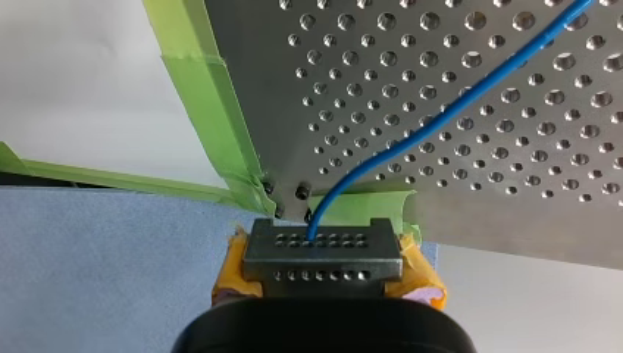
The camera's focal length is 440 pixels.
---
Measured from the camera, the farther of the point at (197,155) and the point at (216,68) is the point at (197,155).
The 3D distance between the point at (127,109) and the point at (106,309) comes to 31.3 cm.
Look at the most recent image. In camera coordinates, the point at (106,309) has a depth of 54.1 cm.
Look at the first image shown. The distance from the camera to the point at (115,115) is 34.4 cm.
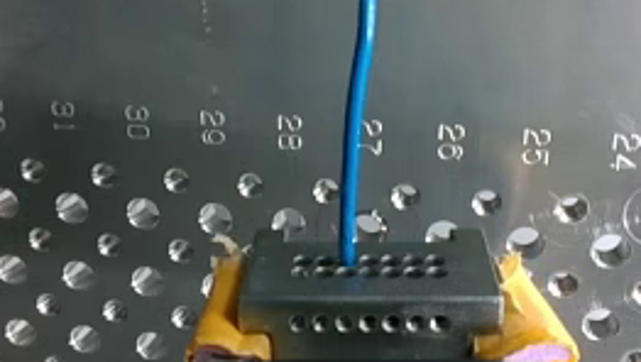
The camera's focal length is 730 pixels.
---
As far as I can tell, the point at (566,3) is 16.1 cm from the camera.
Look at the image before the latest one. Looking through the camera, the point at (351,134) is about 27.9 cm away.
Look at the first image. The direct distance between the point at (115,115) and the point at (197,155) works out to 6.9 cm.
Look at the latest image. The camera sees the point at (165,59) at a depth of 18.4 cm.
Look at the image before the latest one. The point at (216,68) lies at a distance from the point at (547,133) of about 19.3 cm.
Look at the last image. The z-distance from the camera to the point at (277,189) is 18.9 cm.
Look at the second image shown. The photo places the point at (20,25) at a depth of 18.9 cm.
